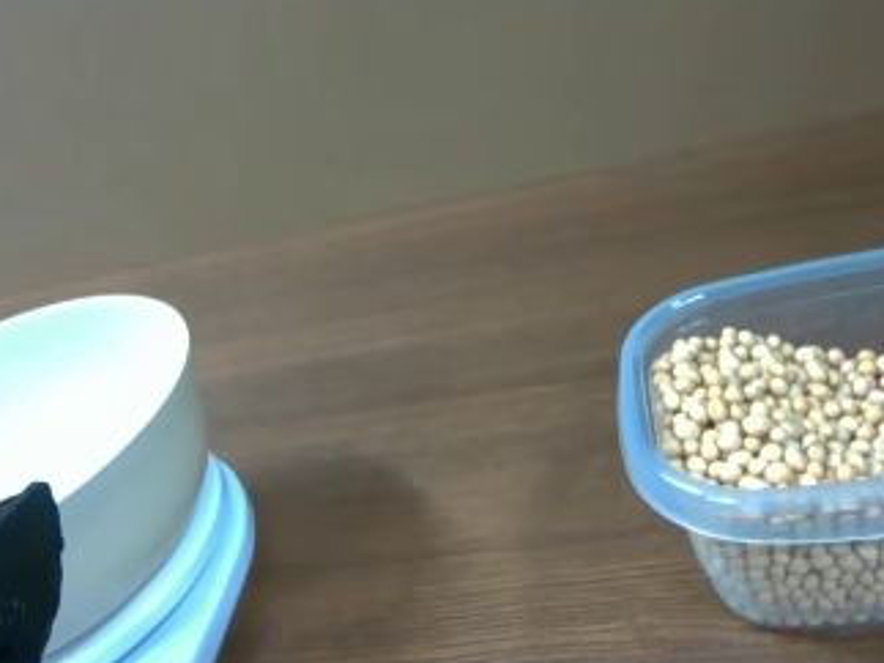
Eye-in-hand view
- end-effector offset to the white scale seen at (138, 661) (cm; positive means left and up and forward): 12.2, -19.3, 13.9
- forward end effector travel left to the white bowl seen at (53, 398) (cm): 25.0
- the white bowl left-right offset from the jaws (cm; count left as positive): 19.7
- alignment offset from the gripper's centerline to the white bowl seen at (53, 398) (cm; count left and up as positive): 19.7, -16.5
